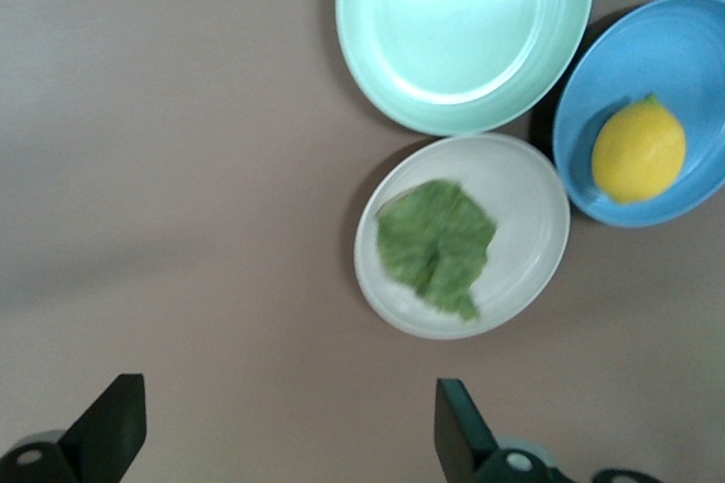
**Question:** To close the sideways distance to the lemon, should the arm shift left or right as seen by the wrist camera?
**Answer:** Right.

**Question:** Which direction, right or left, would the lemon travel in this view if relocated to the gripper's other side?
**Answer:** Left.

